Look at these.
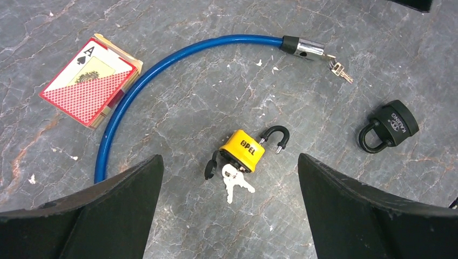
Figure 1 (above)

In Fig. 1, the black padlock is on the right.
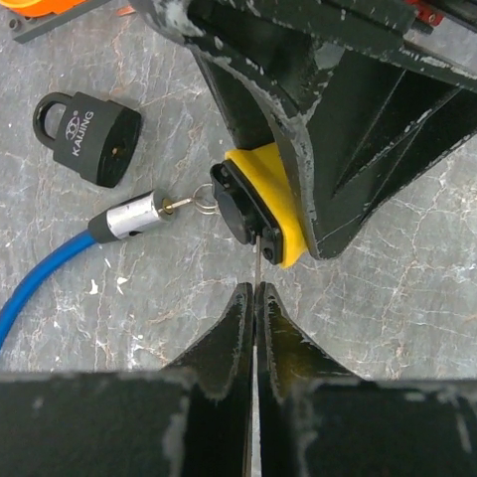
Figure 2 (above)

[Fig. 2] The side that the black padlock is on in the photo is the left.
